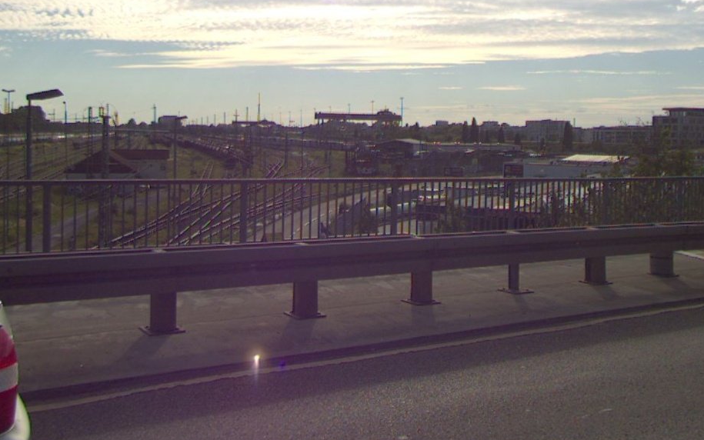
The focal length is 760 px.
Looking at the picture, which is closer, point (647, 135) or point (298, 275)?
point (298, 275)

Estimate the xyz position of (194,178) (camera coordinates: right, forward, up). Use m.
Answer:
(-1.89, 8.95, 0.49)

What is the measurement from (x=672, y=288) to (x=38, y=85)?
1421 cm

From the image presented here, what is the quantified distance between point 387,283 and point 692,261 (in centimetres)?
484

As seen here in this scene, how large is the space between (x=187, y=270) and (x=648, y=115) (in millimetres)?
22076

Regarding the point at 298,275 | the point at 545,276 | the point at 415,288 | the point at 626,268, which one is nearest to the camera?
the point at 298,275

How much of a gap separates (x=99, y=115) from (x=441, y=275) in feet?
160

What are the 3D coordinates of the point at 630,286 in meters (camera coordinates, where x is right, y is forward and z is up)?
(3.12, 8.80, -0.70)

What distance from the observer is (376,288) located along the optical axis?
26.0 feet

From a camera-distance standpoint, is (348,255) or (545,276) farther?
(545,276)

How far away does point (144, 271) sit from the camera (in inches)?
224

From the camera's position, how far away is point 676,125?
25.0 m

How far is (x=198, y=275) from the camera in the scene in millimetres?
5857

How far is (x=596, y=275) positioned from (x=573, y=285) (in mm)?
684

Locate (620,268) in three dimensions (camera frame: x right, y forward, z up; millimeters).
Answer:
(3354, 9779, -560)

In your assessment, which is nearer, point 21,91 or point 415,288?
point 415,288

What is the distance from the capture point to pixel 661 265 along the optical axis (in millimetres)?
9773

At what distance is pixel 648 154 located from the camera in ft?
84.5

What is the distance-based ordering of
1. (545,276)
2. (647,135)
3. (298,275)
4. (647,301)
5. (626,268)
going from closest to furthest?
1. (298,275)
2. (647,301)
3. (545,276)
4. (626,268)
5. (647,135)

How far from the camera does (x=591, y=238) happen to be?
867 centimetres

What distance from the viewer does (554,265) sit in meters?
9.81

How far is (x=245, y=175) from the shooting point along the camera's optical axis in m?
9.30

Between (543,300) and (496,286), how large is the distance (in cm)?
57
